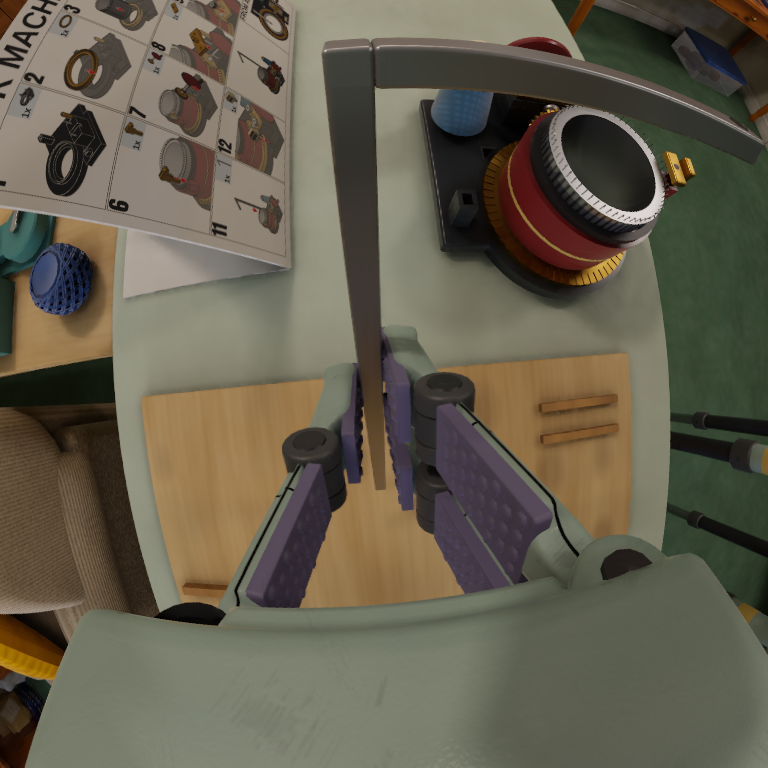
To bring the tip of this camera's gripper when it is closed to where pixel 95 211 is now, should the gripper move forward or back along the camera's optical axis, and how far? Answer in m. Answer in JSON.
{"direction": "forward", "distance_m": 0.038}

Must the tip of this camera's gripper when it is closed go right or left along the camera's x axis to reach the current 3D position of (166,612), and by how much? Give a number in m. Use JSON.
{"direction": "left", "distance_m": 0.031}

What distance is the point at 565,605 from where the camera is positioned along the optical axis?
1.30 inches

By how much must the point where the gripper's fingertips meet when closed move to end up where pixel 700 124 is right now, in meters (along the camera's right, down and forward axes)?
(0.071, -0.062, -0.084)

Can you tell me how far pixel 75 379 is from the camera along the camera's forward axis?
1070mm

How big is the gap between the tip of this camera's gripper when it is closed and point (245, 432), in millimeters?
235

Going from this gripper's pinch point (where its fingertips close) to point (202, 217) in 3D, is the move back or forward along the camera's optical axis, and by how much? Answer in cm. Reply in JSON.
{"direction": "forward", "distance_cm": 11.4}

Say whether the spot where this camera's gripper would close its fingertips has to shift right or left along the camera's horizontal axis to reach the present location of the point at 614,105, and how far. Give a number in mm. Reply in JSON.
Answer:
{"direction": "right", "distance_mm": 46}

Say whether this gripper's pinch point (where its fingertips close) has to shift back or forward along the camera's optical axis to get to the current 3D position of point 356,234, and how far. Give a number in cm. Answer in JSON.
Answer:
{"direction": "back", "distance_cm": 5.5}

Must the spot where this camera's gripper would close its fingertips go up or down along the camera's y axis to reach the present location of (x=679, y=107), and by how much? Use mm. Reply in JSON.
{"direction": "up", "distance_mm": 62}

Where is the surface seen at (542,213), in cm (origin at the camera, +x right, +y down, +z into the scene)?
(12.3, -13.3, 25.7)

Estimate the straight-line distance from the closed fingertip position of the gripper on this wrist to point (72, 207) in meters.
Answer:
0.213

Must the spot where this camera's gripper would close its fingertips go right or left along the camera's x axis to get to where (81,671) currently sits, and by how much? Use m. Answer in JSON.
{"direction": "left", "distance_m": 0.030}

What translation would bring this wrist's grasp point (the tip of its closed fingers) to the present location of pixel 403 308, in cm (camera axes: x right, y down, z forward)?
(2.1, -7.6, 21.3)

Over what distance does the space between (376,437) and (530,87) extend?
0.154 meters

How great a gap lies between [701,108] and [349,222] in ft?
0.271

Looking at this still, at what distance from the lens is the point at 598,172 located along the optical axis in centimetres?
28.9

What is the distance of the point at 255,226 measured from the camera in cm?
29.4

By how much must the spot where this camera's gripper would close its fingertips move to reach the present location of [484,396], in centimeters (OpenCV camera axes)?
(9.4, 0.4, 20.4)

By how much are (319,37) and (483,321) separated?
42.4 centimetres
